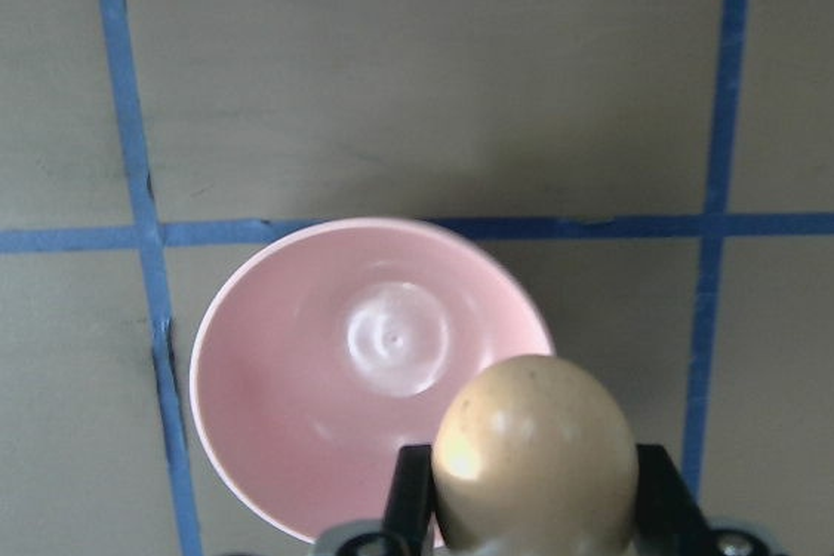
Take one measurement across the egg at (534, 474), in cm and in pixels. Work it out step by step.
Actual span ≈ 4.2 cm
Endpoints: (433, 474), (637, 474)
Span in pixels = 637 − 433 = 204 px
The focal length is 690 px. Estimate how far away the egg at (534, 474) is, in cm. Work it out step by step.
Depth = focal length × actual span / span in pixels = 690 × 4.2 / 204 = 14.2 cm
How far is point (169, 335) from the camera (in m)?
0.302
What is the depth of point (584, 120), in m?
0.275
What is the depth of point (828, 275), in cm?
29.2
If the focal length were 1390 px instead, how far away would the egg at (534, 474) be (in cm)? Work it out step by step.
Depth = focal length × actual span / span in pixels = 1390 × 4.2 / 204 = 28.6 cm
